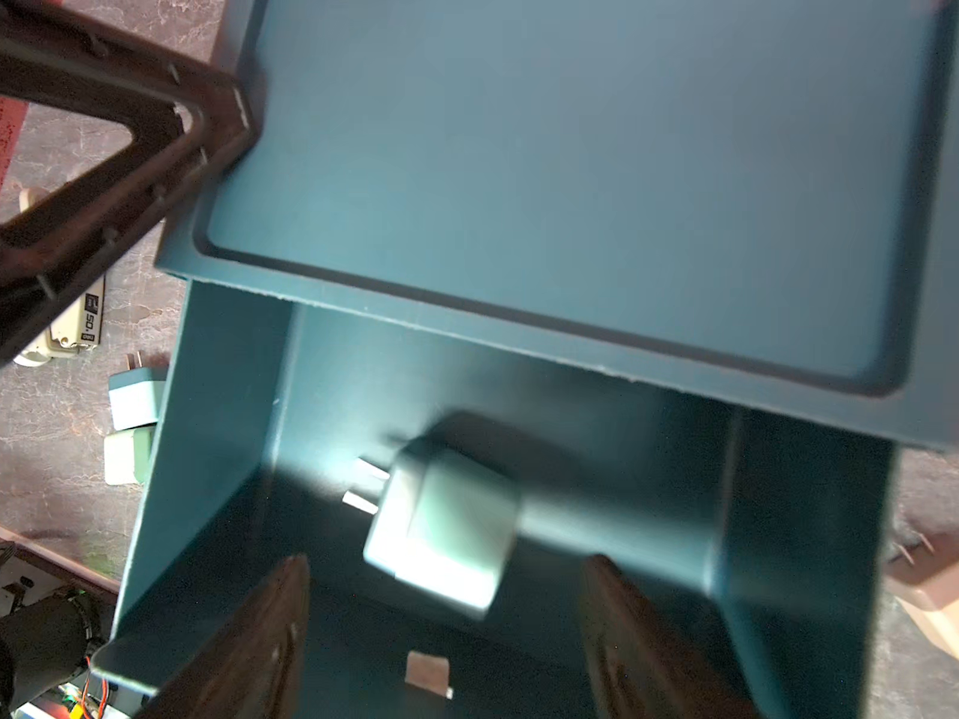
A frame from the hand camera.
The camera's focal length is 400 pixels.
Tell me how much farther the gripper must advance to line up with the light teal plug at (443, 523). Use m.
0.034

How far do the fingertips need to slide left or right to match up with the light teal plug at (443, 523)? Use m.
right: 0.001

